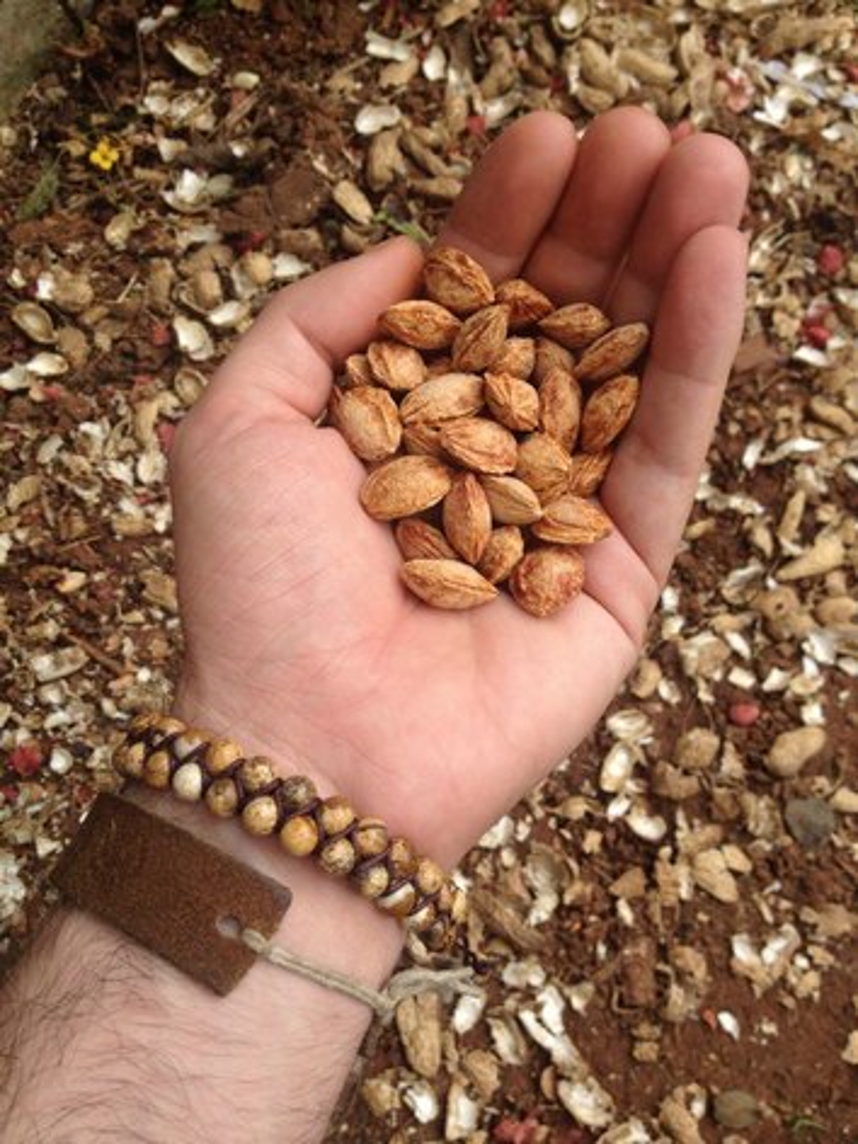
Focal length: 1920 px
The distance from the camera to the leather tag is 37.5 centimeters.
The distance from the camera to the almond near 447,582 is 41.4 centimeters.
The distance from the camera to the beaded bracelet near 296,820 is 37.6 centimeters.
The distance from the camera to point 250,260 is 54.4 centimeters.
